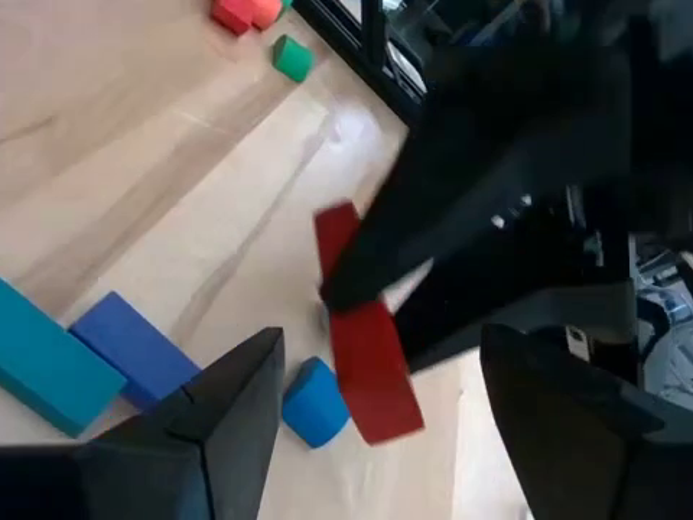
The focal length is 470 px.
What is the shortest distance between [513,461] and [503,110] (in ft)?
0.256

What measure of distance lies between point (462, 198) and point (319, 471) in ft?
0.583

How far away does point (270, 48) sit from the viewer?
1.385ft

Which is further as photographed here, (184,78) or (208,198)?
(184,78)

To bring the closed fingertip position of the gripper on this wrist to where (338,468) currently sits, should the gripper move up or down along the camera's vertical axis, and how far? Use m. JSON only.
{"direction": "down", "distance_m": 0.090}

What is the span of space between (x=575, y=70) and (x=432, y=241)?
0.048 meters

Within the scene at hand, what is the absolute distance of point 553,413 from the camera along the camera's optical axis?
0.075m

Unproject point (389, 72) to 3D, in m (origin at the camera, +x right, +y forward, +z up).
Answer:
(0.048, 0.535, 0.212)

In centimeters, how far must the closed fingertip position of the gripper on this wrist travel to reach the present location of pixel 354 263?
2.0

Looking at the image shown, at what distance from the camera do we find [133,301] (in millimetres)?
211

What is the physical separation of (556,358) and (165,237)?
206mm

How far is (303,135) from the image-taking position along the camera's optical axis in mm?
388

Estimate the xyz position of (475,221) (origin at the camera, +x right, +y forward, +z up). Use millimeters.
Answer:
(31, 115, 9)

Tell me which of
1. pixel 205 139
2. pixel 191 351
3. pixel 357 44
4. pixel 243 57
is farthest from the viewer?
pixel 357 44

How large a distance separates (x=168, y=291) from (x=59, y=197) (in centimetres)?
6.5

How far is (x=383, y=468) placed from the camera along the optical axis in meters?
0.264

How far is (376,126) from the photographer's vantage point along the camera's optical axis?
1.630 feet

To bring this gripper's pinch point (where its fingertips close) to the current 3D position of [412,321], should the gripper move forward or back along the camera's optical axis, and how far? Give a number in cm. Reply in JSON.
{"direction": "forward", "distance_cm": 3.4}

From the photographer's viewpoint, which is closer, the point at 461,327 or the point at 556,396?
the point at 556,396

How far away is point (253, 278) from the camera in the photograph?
269 millimetres

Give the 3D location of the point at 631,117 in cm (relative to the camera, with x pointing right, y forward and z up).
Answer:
(7.1, 11.8, 3.5)

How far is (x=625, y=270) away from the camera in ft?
0.477

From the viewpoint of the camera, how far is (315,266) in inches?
12.28

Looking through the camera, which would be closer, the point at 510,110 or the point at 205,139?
the point at 510,110

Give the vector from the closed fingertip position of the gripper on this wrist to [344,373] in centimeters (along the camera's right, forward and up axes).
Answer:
(-0.8, 0.2, -0.7)

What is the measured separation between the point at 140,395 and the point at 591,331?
166 mm

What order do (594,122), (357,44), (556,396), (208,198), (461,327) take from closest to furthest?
(556,396)
(594,122)
(461,327)
(208,198)
(357,44)
